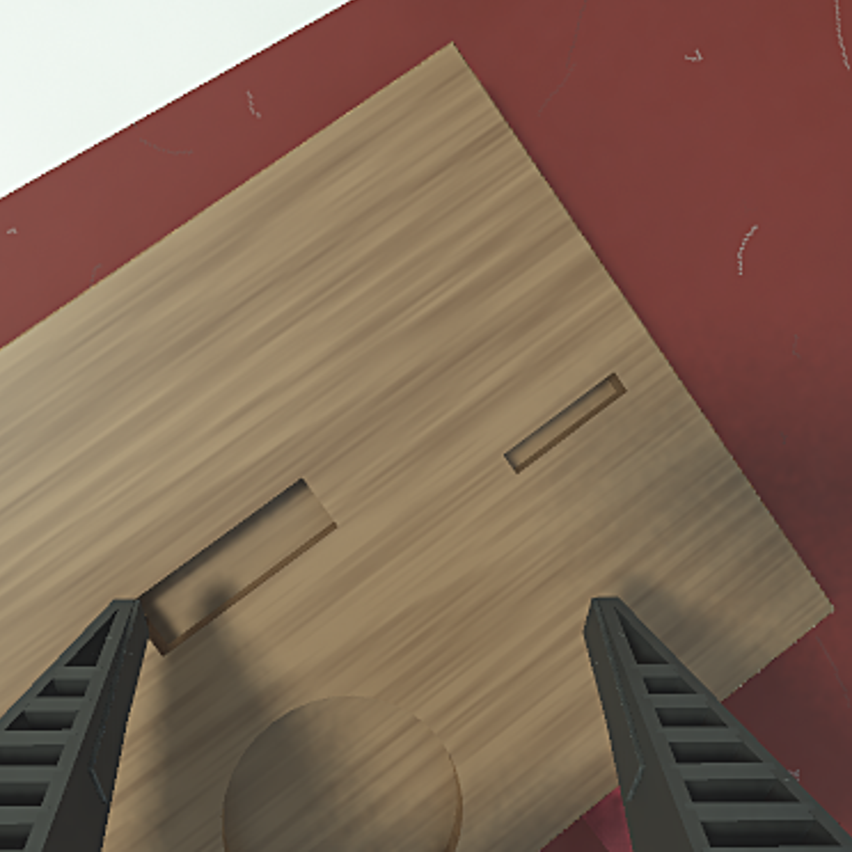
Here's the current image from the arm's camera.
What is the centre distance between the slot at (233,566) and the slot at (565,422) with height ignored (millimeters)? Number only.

75

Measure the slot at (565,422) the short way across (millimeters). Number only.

5

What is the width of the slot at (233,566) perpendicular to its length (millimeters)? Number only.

13

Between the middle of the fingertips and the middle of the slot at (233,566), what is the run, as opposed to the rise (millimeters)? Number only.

25

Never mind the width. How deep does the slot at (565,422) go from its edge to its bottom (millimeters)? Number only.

6

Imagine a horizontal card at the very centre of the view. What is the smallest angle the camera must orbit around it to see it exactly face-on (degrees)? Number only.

12

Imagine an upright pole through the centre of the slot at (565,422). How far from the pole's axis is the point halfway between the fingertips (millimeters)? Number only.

56

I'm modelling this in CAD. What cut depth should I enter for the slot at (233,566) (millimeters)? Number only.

8

